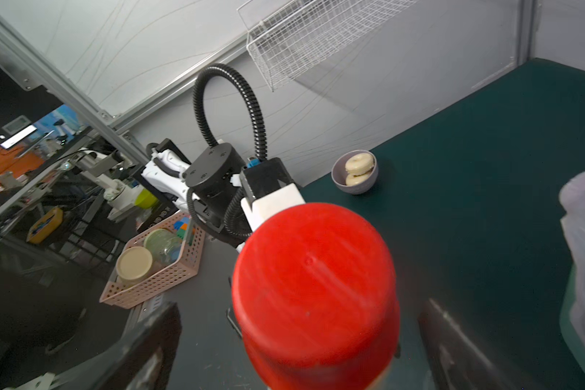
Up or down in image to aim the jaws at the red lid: Up
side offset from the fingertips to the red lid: 0.6 centimeters to the right
